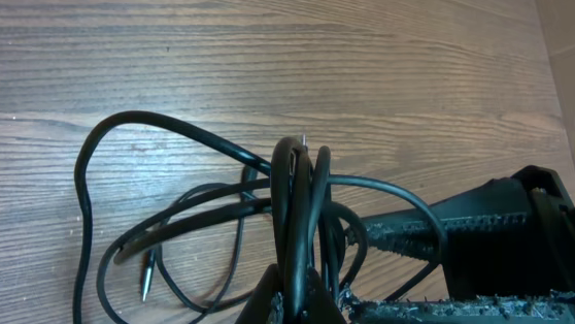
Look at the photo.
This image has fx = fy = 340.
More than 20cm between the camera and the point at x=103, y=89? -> yes
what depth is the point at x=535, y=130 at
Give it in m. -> 0.639m, roughly.
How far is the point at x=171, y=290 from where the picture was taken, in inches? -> Roughly 11.2in.
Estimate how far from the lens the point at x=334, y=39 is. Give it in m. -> 0.423m or so.
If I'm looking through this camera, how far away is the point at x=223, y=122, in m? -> Depth: 0.333m.
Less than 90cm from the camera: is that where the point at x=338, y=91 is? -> yes
